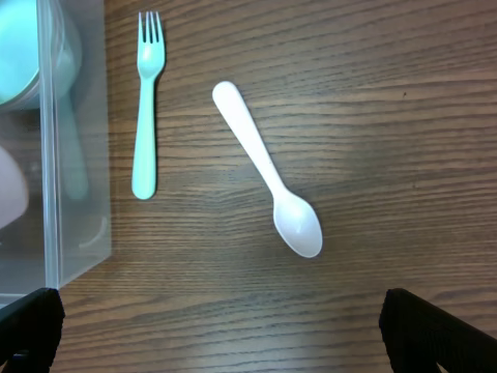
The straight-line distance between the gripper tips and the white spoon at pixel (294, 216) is 0.184 m.
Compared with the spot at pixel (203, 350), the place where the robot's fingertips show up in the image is higher.
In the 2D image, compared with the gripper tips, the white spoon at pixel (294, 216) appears higher.
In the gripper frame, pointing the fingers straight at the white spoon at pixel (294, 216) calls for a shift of 0.061 m to the right and 0.062 m down.
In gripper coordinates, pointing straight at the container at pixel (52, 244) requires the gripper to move down.
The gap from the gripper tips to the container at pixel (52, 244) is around 0.160 m.
